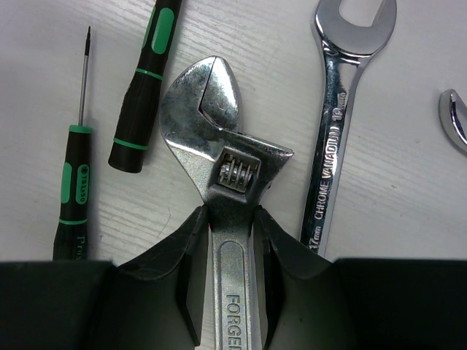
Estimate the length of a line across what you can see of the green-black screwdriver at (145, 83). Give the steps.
Actual span: about 1.3 cm
Opposite edges: (131, 80), (160, 87)
Span in the image = sqrt((160 - 131)^2 + (87 - 80)^2) = 30 px
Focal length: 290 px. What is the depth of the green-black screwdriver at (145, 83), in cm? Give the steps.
Distance from the camera = focal length * actual span / span in the image = 290 * 1.3 / 30 = 12.6 cm
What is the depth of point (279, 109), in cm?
14.6
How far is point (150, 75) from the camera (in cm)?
13.4
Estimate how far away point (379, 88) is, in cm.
14.2
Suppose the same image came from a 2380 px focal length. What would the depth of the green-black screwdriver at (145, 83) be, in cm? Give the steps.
Distance from the camera = focal length * actual span / span in the image = 2380 * 1.3 / 30 = 103.1 cm
